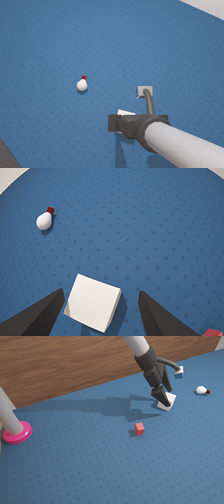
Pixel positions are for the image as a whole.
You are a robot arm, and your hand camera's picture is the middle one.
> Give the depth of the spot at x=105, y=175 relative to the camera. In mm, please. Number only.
268
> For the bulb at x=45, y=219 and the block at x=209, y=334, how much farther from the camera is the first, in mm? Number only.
102
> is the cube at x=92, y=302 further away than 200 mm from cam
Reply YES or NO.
NO
